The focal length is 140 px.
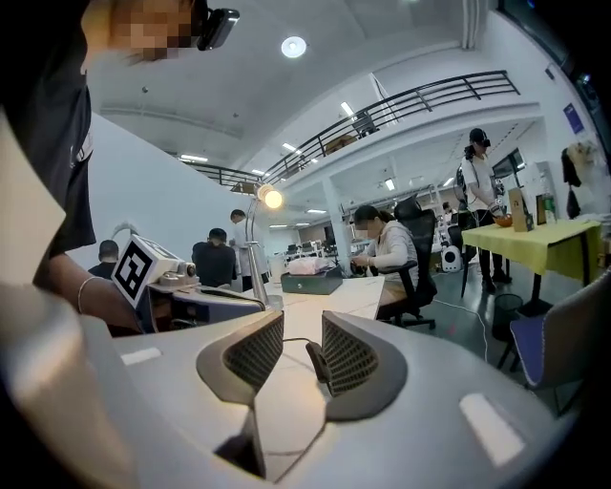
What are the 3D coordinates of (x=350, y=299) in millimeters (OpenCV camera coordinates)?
(155, 185, 421)

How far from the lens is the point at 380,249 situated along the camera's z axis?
0.967 meters

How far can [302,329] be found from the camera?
319 mm

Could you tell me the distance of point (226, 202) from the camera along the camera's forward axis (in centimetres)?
224.2

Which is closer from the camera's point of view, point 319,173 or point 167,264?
point 167,264

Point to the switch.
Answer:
(314, 359)

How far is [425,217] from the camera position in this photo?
808 mm

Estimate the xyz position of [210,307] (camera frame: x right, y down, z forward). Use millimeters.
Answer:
(-103, 75, 139)

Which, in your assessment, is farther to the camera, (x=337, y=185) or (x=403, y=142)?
(x=337, y=185)

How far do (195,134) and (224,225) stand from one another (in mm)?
5244

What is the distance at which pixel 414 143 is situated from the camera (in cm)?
197.4

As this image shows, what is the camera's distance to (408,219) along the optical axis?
3.148 ft

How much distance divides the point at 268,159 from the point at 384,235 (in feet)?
23.919

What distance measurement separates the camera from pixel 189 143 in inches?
173.52

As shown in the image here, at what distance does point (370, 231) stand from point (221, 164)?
7818mm

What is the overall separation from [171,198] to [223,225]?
88.6cm

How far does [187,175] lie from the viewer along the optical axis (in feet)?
5.681

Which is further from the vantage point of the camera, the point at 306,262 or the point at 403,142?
the point at 403,142
